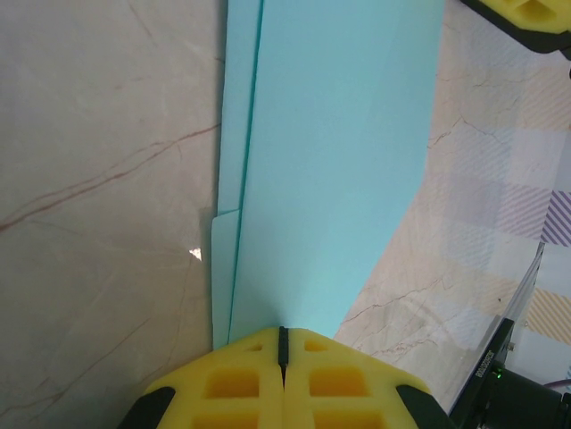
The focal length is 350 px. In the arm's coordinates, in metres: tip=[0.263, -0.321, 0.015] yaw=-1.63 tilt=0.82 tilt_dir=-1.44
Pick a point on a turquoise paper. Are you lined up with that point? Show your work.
Turquoise paper: pixel (339, 161)
Spot straight below the gripper: (275, 343)
Error right in the image ~ 0.024 m
Error up in the image ~ 0.047 m
Image right, in the arm's axes = (cos(yaw), sin(yaw)) = (cos(-1.63), sin(-1.63)) = (-0.059, -0.998)
Image up, in the arm's axes = (-sin(yaw), cos(yaw)) = (0.998, -0.059)
Move = error right * image right + error up * image up = 0.024 * (-0.059, -0.998) + 0.047 * (0.998, -0.059) = (0.045, -0.027) m
Goal = tip + move = (0.263, -0.321) + (0.045, -0.027) = (0.308, -0.348) m
Distance to move = sqrt(0.045**2 + (-0.027)**2) = 0.052 m
Lined up (within 0.02 m)? 0.052 >= 0.02, so no
